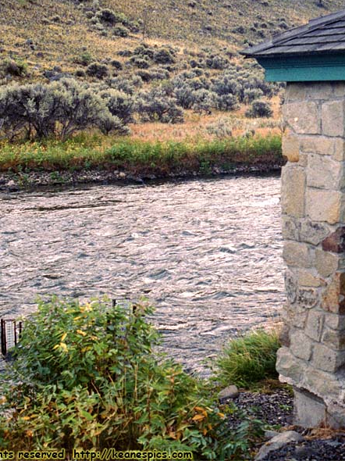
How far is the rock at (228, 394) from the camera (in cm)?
603.1
